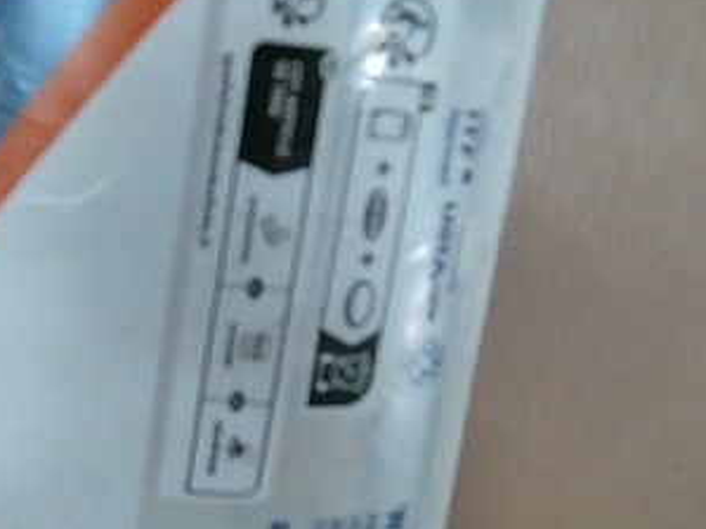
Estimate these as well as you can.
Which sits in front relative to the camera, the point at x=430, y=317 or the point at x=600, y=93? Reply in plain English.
The point at x=430, y=317 is in front.
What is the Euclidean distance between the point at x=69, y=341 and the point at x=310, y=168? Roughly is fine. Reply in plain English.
The distance is about 3cm.
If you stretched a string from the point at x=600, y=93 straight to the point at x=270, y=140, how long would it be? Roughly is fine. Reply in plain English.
Around 11cm.
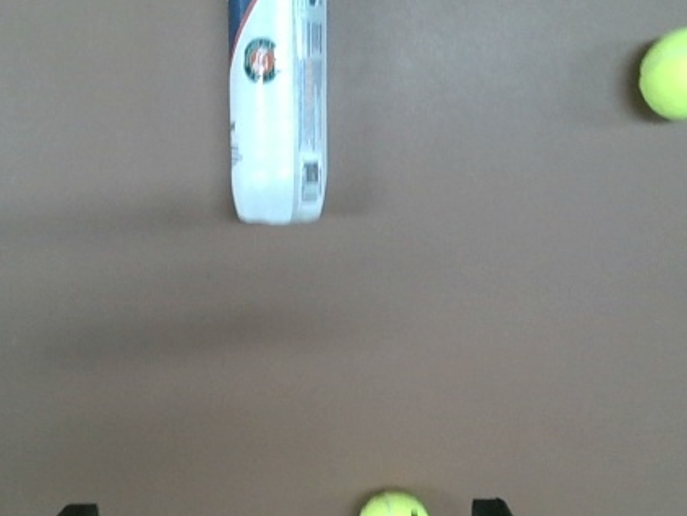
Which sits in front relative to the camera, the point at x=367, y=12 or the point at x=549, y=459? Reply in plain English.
The point at x=367, y=12 is in front.
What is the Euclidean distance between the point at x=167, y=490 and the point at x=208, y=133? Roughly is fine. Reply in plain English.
The distance is about 34cm.
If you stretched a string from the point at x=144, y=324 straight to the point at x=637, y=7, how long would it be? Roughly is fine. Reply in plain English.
Around 48cm.
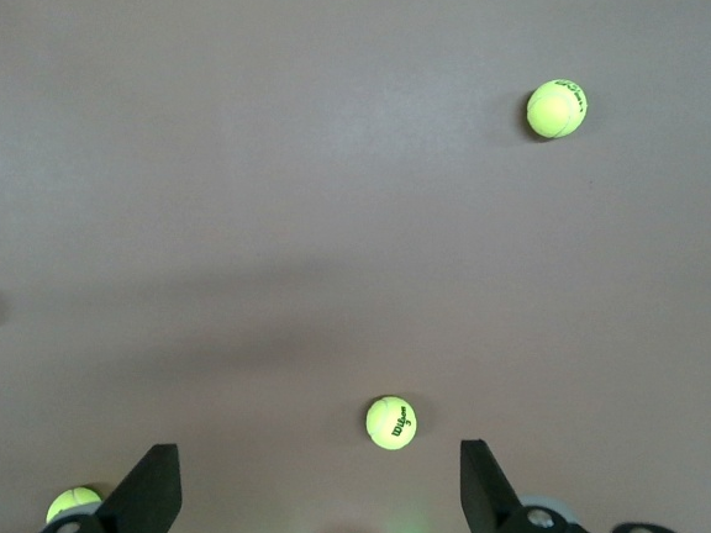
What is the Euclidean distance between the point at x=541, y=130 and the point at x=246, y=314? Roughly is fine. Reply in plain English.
The distance is about 44cm.
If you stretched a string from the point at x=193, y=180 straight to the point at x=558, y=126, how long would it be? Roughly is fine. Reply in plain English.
Around 46cm.
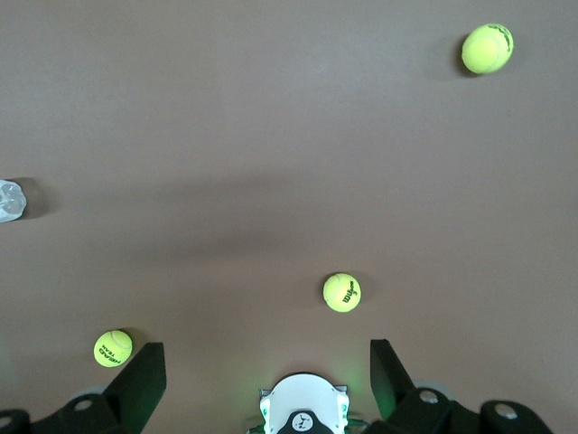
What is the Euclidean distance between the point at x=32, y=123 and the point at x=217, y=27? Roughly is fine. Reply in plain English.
The distance is about 36cm.
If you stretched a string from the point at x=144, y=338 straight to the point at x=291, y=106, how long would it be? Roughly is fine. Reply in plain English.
Around 55cm.
